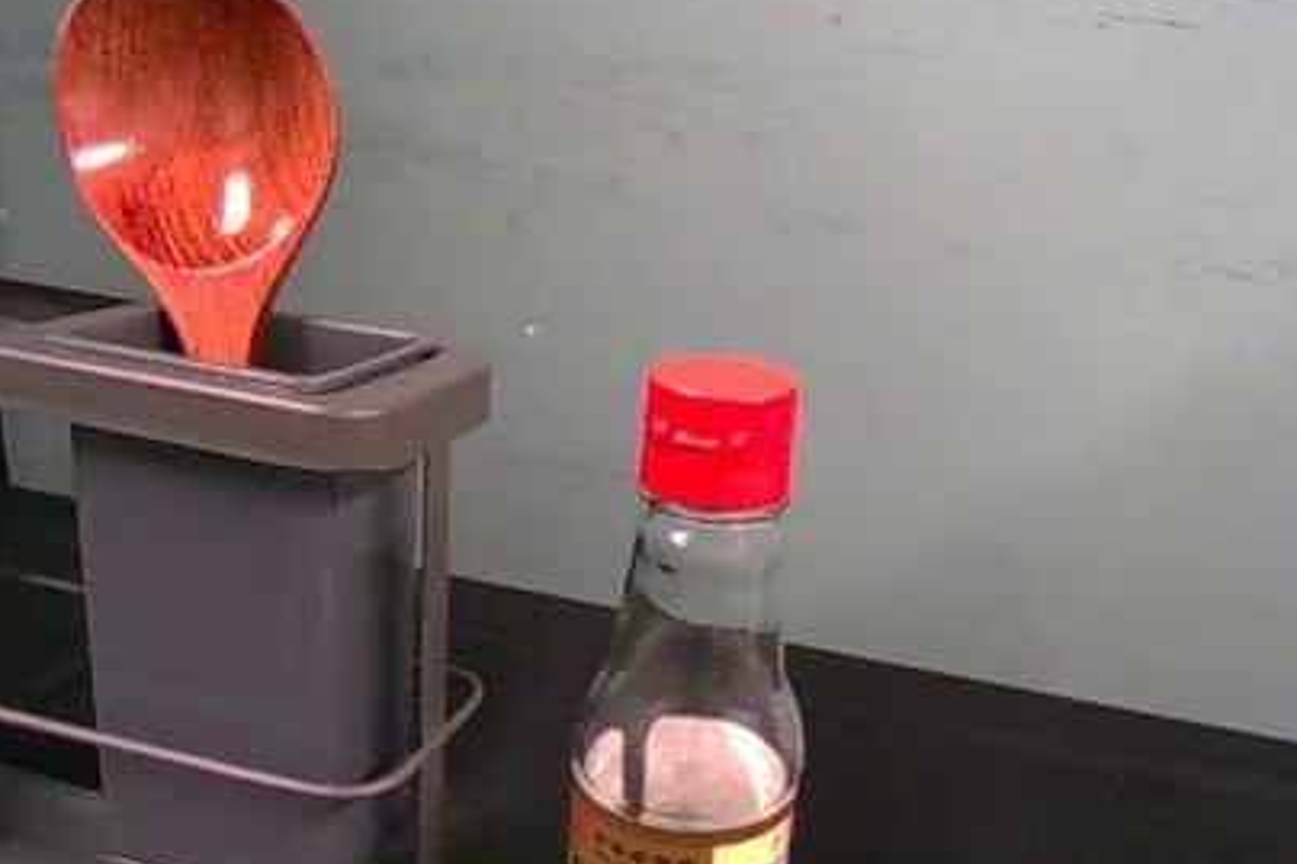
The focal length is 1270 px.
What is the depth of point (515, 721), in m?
0.46
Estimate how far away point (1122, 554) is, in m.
0.81
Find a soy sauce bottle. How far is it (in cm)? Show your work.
Position in the image: (707, 595)
Edge pixels: (572, 740), (802, 768)
Size in the image = √((802 - 572)² + (768 - 740)²) = 232 px
Real size ≈ 4.7 cm
Depth = focal length · real size / size in the image = 1270 · 4.7 / 232 = 25.7 cm
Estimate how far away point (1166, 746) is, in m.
0.48
